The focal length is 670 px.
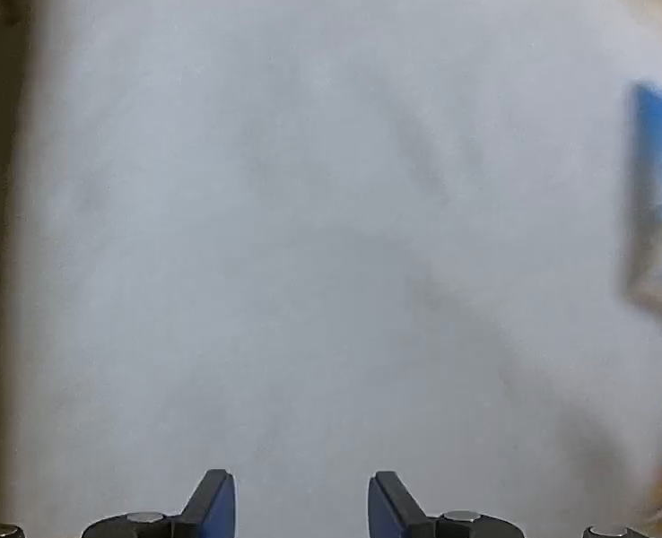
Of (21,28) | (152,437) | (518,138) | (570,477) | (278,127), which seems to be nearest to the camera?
(152,437)

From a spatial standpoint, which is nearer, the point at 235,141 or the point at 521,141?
the point at 235,141

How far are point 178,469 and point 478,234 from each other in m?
0.146

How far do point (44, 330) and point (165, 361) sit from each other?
40 millimetres

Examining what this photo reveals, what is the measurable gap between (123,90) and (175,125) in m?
0.026

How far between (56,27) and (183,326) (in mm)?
143

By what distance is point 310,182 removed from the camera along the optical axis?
9.85 inches

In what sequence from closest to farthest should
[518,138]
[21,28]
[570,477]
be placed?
[570,477]
[518,138]
[21,28]

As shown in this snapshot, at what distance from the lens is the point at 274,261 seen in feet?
0.760

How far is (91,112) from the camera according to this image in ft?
0.774

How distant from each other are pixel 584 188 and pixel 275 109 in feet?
0.475

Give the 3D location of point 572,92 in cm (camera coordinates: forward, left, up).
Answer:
(32.5, -12.5, 9.3)

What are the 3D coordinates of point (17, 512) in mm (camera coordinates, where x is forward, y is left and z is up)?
(175, 93, -71)

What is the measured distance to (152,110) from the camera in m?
0.244

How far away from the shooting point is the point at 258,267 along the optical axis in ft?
0.751

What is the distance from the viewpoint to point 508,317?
9.85 inches

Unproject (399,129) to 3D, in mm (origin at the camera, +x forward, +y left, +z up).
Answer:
(275, -29, 58)

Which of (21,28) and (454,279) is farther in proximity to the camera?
(21,28)

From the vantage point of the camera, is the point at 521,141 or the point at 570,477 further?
the point at 521,141

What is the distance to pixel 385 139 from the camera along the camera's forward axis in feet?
0.888

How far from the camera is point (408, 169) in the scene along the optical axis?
0.267m

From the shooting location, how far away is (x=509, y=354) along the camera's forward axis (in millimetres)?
244

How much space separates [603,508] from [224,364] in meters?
0.150
